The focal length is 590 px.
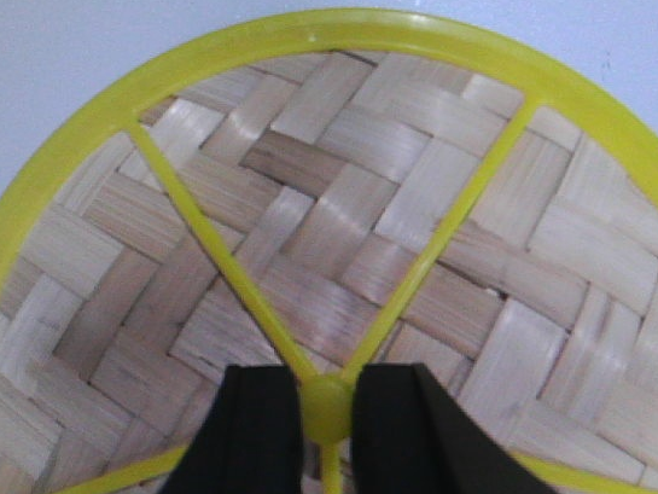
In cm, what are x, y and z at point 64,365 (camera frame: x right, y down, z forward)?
(-6.2, 2.8, 13.9)

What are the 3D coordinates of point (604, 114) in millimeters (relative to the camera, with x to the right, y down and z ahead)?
(71, -34, 157)

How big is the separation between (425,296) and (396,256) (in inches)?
0.45

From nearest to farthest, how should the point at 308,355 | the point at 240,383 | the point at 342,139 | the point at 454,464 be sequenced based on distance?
1. the point at 454,464
2. the point at 240,383
3. the point at 308,355
4. the point at 342,139

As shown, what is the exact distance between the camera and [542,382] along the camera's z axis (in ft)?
0.433

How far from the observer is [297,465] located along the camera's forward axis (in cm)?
8.8

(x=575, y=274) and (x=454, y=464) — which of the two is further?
(x=575, y=274)

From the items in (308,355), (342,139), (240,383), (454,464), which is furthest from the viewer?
(342,139)

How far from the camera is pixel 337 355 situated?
0.430ft

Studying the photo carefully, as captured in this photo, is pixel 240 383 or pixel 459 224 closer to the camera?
pixel 240 383

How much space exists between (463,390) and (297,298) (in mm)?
42

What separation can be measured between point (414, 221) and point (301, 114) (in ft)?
0.139

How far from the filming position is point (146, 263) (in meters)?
0.143

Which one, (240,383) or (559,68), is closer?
(240,383)

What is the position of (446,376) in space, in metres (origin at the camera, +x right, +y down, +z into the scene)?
(0.026, 0.028, 0.131)

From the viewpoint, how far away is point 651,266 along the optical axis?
0.478 feet

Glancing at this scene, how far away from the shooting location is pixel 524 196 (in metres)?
0.147

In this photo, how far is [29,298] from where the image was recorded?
0.483ft

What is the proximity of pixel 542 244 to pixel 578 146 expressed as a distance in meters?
0.030

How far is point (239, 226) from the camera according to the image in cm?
14.3

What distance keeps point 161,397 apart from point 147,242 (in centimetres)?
3.7

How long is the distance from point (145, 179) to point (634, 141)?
0.125 metres

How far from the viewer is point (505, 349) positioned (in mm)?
133
